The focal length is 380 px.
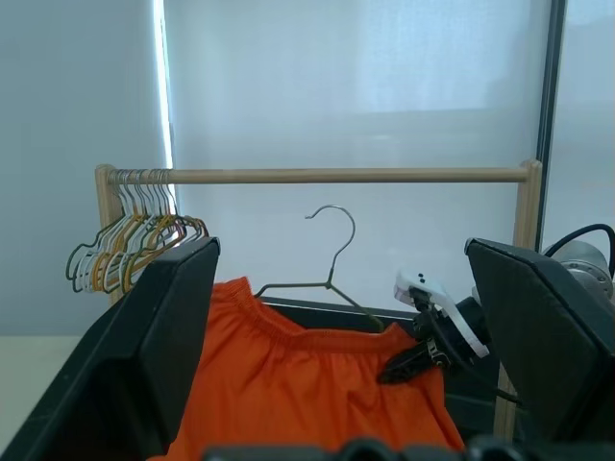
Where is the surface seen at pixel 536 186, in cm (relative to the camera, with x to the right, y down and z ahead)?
(34.0, -6.5, 55.2)

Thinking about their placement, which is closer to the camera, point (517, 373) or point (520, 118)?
point (517, 373)

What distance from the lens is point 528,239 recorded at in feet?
1.877

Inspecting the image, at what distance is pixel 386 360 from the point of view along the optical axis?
405 millimetres

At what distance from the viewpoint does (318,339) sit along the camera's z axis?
409 millimetres

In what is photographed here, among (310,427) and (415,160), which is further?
(415,160)

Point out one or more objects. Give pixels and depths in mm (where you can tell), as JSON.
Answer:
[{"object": "wire hanger", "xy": [353, 227]}, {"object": "wooden rail", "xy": [335, 176], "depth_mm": 648}, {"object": "shorts", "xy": [307, 384], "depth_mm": 389}]

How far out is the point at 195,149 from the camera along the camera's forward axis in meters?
0.958

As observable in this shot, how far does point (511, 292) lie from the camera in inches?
3.34

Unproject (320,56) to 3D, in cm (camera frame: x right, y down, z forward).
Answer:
(3.5, -40.2, 86.7)

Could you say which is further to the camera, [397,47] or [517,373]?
[397,47]

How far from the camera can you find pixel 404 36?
2.710 feet

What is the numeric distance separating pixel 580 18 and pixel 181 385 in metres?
0.980

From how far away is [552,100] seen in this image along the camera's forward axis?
0.778m

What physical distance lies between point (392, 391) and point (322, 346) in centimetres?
8.5

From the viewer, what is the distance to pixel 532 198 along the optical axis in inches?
21.90

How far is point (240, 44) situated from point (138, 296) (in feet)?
3.104

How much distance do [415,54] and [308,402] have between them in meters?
0.759
